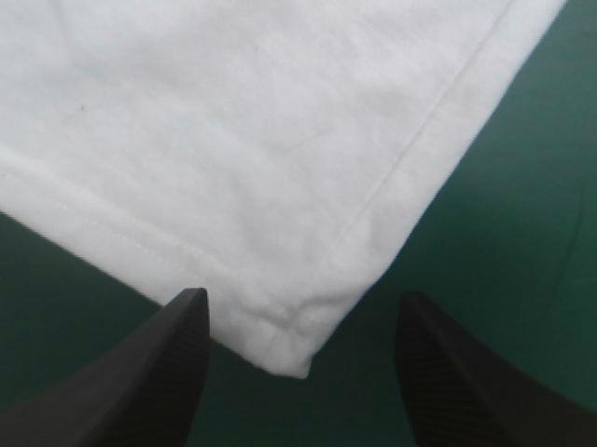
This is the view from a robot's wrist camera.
As far as I can tell, the spot at pixel (375, 434) is 143 mm from the camera.
A straight line from the spot at pixel (420, 356) to the spot at pixel (354, 318) would be 34 mm long.
The camera's distance to the spot at pixel (440, 264) comes out to 125 mm.
The camera depth at the spot at pixel (420, 356) is 102 mm.
The real-world distance between the spot at pixel (440, 264) and the spot at pixel (48, 207) is approximately 115 mm.
Measured point to point, the spot at pixel (375, 434) and the spot at pixel (46, 162) are 128 mm apart.
The spot at pixel (46, 162) sits 135 mm from the camera.
